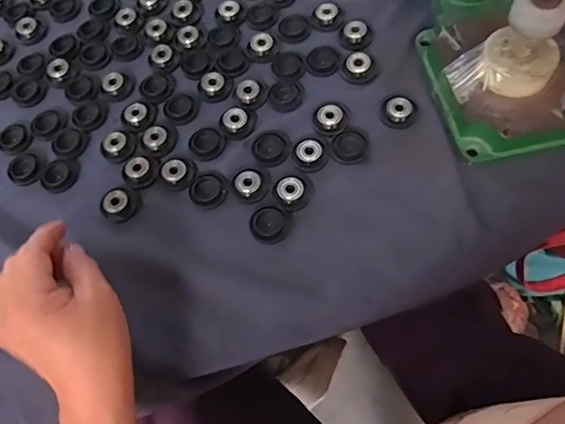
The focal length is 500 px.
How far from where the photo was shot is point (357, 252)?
405mm

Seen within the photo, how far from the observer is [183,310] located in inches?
15.46

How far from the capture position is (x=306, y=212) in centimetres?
42.3

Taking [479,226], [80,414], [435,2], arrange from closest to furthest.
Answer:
[80,414], [479,226], [435,2]

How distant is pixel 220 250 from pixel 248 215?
1.51 inches

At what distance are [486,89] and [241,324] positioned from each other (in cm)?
27.7

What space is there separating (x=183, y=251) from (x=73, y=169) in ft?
0.475

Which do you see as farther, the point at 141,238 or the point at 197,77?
the point at 197,77

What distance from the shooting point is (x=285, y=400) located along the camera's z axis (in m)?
0.463

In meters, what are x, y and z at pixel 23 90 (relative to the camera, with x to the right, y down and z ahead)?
(-0.263, -0.123, 0.500)

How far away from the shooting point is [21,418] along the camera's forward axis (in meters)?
0.371

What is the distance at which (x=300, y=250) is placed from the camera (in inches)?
16.05

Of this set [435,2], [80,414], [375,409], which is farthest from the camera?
[375,409]

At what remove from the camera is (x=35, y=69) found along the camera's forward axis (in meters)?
0.510

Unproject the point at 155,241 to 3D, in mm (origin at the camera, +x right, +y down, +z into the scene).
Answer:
(-106, 24, 416)

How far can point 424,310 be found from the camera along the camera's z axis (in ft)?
1.461

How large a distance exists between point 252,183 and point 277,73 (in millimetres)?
124

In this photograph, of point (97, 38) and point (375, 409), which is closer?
point (97, 38)

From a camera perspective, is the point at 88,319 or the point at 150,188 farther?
the point at 150,188

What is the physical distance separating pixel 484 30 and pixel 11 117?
0.455 meters

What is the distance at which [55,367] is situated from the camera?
31.1cm

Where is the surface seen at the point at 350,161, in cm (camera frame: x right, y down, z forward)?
(5.9, -4.4, 44.1)

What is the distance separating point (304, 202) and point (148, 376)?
0.609 ft
